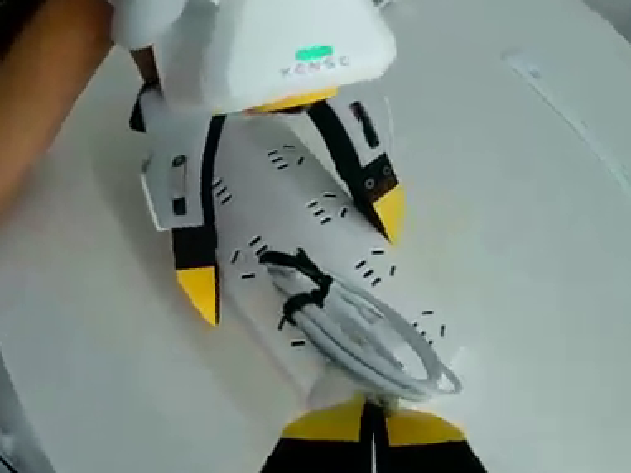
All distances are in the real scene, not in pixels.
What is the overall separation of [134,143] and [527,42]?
0.48 metres

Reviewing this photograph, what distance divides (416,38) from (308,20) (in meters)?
0.32

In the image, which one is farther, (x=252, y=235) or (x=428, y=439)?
(x=252, y=235)

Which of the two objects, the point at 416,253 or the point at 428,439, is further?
the point at 416,253

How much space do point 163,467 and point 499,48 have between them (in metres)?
0.52

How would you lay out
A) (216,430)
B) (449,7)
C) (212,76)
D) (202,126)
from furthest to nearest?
(449,7)
(216,430)
(202,126)
(212,76)

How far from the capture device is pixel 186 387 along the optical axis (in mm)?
185

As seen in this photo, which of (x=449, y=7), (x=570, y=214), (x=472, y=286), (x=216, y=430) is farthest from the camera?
(x=449, y=7)

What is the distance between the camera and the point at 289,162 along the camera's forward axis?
0.21 m

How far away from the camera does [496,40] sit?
0.35 metres

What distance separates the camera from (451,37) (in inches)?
13.16

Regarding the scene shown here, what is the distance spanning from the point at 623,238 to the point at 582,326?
0.13 meters

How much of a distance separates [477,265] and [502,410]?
0.346 ft

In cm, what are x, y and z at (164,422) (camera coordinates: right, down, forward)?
(-9.6, 10.9, 17.5)

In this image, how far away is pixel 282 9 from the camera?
67 millimetres

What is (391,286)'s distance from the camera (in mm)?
187

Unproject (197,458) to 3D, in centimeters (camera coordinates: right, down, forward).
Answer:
(-7.6, 12.9, 16.8)

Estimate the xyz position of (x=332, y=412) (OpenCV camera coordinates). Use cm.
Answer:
(0.3, 5.2, 9.4)

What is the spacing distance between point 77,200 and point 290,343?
0.20m

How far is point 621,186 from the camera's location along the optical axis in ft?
0.91

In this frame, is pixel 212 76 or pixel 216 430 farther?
pixel 216 430

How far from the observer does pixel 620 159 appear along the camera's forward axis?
0.965ft

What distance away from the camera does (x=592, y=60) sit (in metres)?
0.38
